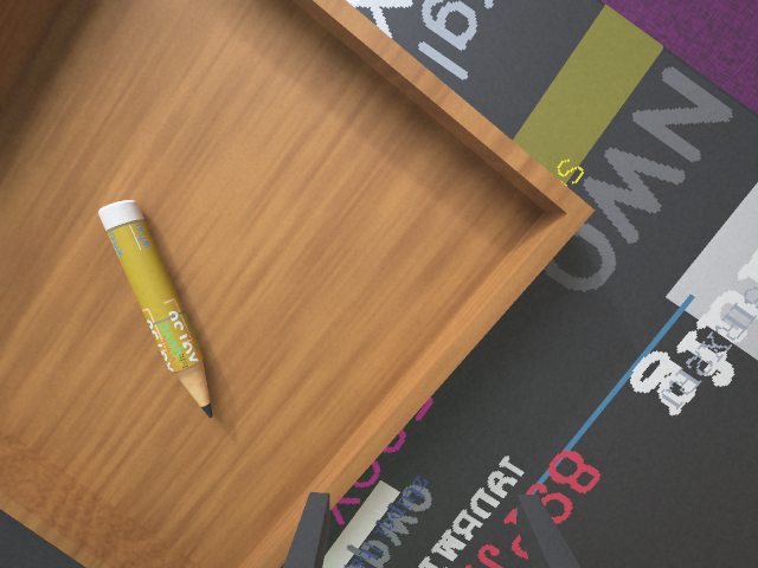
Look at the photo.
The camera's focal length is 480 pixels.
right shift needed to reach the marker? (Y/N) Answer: N.
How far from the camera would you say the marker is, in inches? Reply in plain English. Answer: About 6.7 inches.
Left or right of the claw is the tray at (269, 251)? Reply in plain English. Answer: The tray? left.
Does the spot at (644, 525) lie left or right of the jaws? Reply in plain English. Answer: Hmm, right.
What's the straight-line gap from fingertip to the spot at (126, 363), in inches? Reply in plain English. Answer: It measures 5.1 inches.
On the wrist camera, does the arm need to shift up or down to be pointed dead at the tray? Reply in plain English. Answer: Up, in its own frame.
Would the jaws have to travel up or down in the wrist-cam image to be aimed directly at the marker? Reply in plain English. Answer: Move the hand up.
